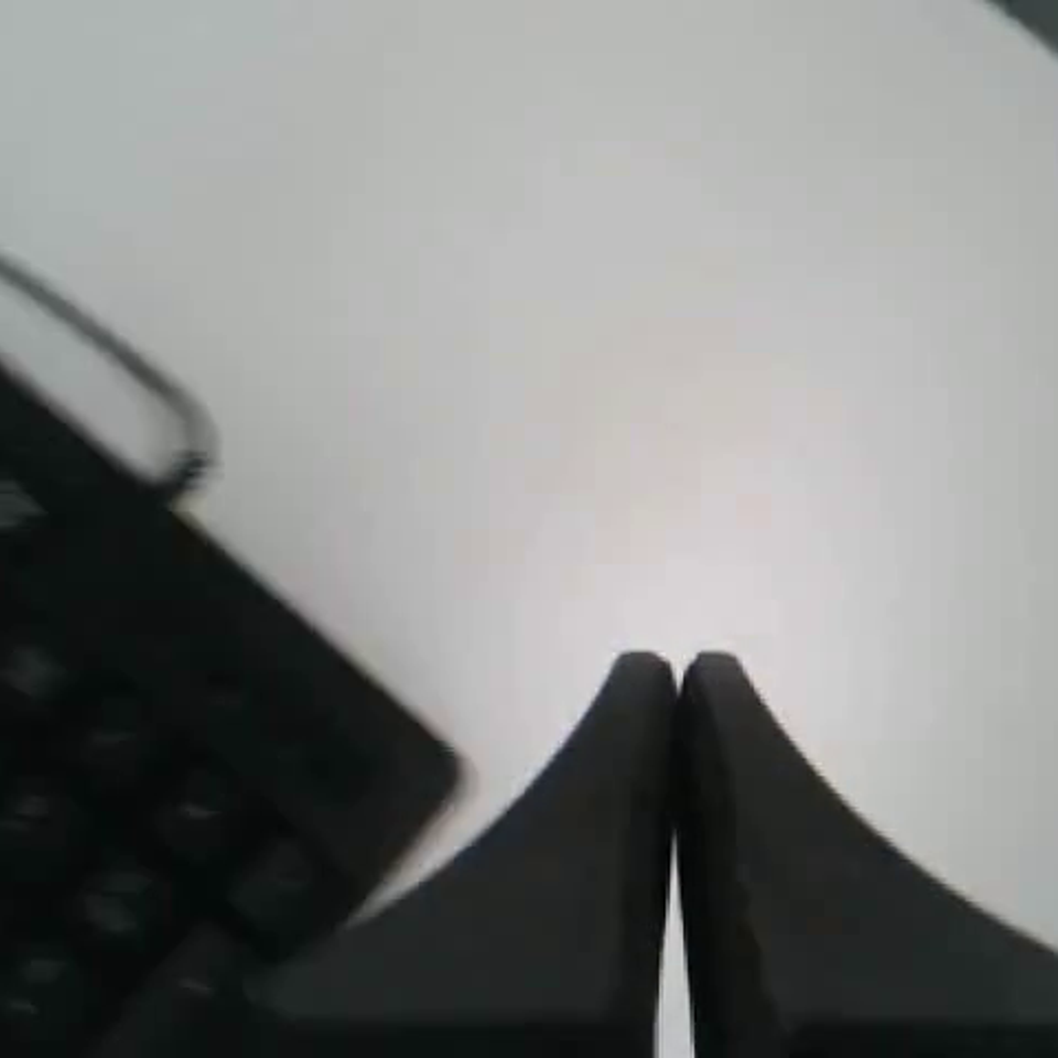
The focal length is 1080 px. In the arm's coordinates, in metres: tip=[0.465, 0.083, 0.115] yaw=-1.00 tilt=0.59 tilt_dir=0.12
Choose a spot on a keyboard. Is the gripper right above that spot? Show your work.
Keyboard: pixel (192, 787)
Where the gripper would land: (495, 725)
Gap right in the picture ≈ -0.059 m
Gap up in the picture ≈ -0.010 m
Picture right, in the arm's axes = (cos(yaw), sin(yaw)) = (cos(-1.00), sin(-1.00)) = (0.540, -0.841)
Picture up, in the arm's axes = (-sin(yaw), cos(yaw)) = (0.841, 0.540)
Move = gap right * picture right + gap up * picture up = -0.059 * (0.540, -0.841) + (-0.010) * (0.841, 0.540) = (-0.040, 0.044) m
Target = tip + move = (0.465, 0.083) + (-0.040, 0.044) = (0.425, 0.127) m
Distance to move = sqrt((-0.040)^2 + 0.044^2) = 0.059 m
Lined up (within 0.02 m)? 0.059 >= 0.02, so no
